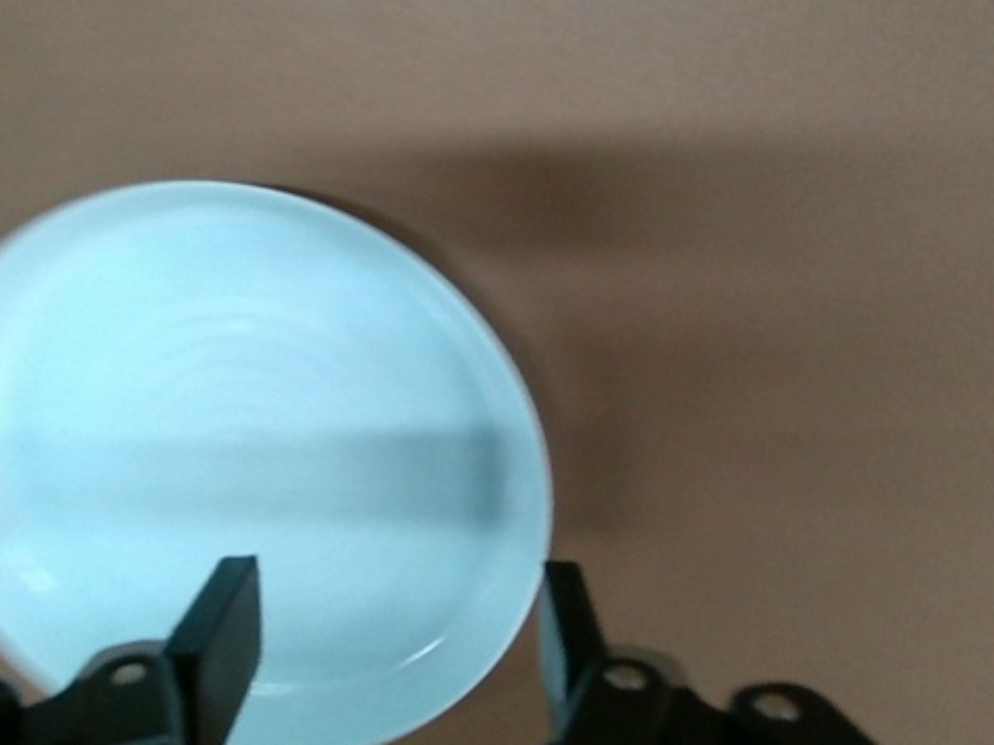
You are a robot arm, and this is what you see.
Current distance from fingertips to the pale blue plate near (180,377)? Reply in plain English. Right now, the pale blue plate near (180,377) is 4.4 inches from the gripper tips.
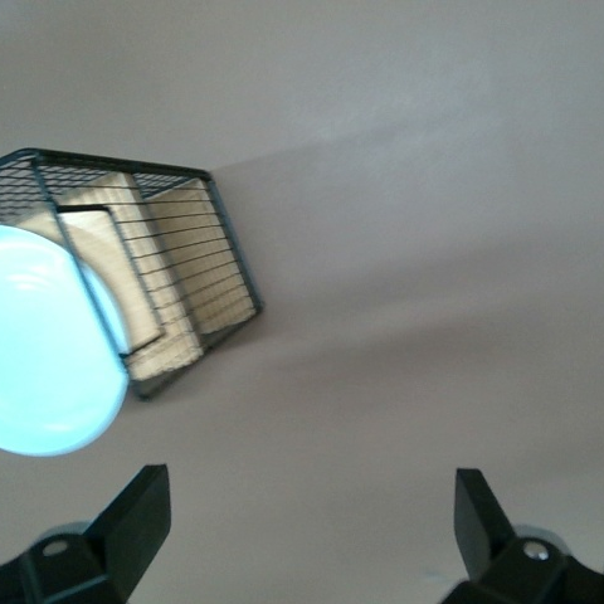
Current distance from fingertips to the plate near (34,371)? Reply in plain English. Right now, the plate near (34,371) is 12.2 inches from the gripper tips.
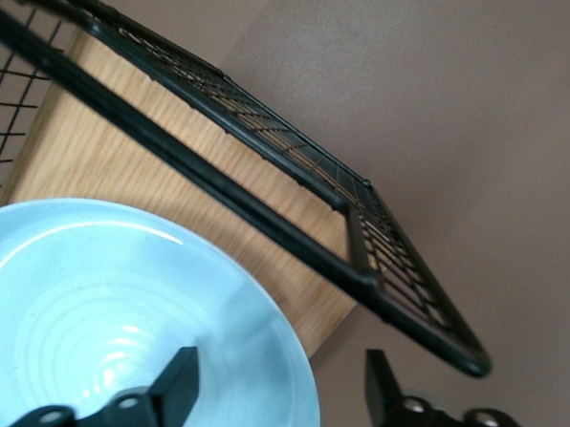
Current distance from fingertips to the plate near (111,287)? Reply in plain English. Right now, the plate near (111,287) is 3.2 inches from the gripper tips.
